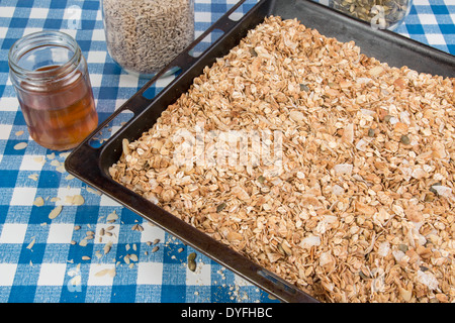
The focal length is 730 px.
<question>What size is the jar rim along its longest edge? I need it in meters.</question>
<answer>0.066 metres.</answer>
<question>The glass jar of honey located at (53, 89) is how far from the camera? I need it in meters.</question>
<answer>0.635 metres.</answer>
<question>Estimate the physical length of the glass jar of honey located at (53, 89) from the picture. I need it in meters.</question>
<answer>0.108 metres.</answer>
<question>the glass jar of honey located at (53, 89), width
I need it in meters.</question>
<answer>0.067 metres.</answer>
